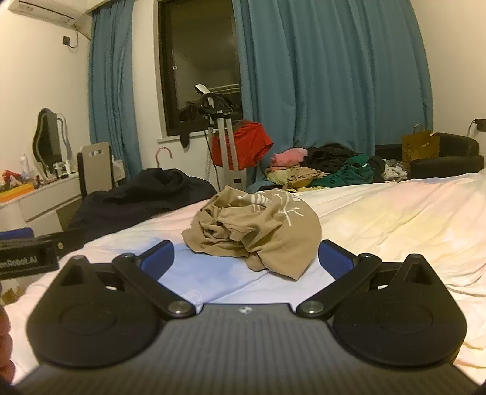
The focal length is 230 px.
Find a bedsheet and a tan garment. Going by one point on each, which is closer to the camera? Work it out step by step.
Bedsheet: pixel (436, 218), depth: about 42.6 cm
Tan garment: pixel (272, 228), depth: about 38.4 cm
Comparison: 38.4 < 42.6
Closer to the camera: tan garment
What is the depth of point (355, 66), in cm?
144.5
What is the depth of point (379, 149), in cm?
156.5
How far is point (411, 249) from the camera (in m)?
0.359
